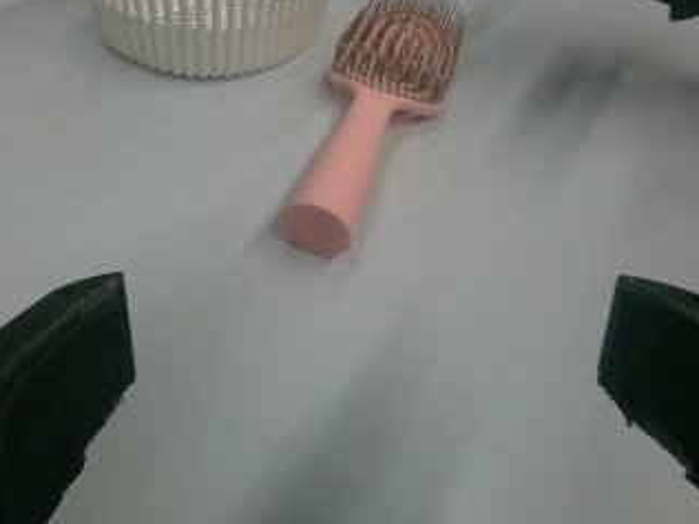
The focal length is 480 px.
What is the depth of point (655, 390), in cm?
7.6
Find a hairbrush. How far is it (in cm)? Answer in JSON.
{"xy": [403, 36], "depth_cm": 31.5}
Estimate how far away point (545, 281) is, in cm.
22.1
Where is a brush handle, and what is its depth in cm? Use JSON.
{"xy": [321, 215], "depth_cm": 19.0}
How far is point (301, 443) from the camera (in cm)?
16.1
